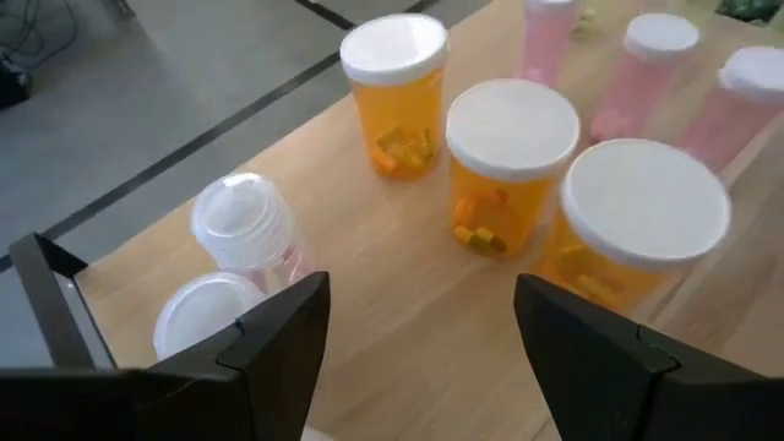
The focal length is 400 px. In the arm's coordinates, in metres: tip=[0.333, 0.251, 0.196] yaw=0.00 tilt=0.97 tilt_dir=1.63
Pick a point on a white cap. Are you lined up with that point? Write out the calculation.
White cap: pixel (512, 121)
Where the gripper would land if it went straight down: (434, 360)
Offset right in the picture ~ 0.031 m
Offset up in the picture ~ 0.060 m
Picture right, in the arm's axes = (cos(yaw), sin(yaw)) = (cos(0.00), sin(0.00)) = (1.000, 0.000)
Picture up, in the arm's axes = (-sin(yaw), cos(yaw)) = (0.000, 1.000)
Move = offset right * picture right + offset up * picture up = 0.031 * (1.000, 0.000) + 0.060 * (0.000, 1.000) = (0.031, 0.060) m
Goal = tip + move = (0.333, 0.251) + (0.031, 0.060) = (0.364, 0.311) m
Length of the move = sqrt(0.031**2 + 0.060**2) = 0.068 m
Lined up (within 0.02 m)? 0.068 >= 0.02, so no
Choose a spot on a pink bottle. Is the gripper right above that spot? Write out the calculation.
Pink bottle: pixel (659, 41)
Where the gripper would land if it went straight down: (434, 360)
Offset right in the picture ~ 0.101 m
Offset up in the picture ~ 0.109 m
Picture right, in the arm's axes = (cos(yaw), sin(yaw)) = (cos(0.00), sin(0.00)) = (1.000, 0.000)
Picture up, in the arm's axes = (-sin(yaw), cos(yaw)) = (0.000, 1.000)
Move = offset right * picture right + offset up * picture up = 0.101 * (1.000, 0.000) + 0.109 * (0.000, 1.000) = (0.101, 0.109) m
Goal = tip + move = (0.333, 0.251) + (0.101, 0.109) = (0.434, 0.360) m
Length of the move = sqrt(0.101**2 + 0.109**2) = 0.149 m
Lined up (within 0.02 m)? 0.149 >= 0.02, so no
